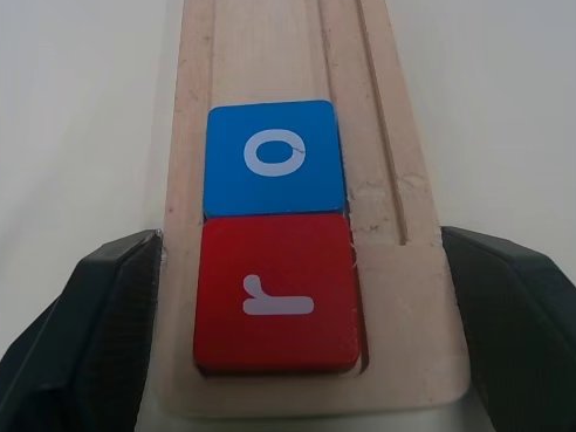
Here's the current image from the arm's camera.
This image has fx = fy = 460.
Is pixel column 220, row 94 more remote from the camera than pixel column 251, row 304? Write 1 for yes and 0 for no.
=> 1
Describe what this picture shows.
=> A red block and a blue block, each marked with a white letter, sit end to end in a grooved wooden holder on a pale surface, with dark gripper fingers on either side.
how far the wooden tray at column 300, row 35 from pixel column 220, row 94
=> Roughly 30 millimeters.
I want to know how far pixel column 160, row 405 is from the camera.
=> Roughly 86 millimeters.
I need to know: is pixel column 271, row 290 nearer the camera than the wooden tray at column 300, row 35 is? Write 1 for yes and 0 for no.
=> 1
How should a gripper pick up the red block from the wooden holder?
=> Grip it gently by opposite sides and lift it straight up, so it clears the groove without knocking the block beside it.
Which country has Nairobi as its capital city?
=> Nairobi is the capital of Kenya.
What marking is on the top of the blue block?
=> It has a white rounded letter that looks like an "o".
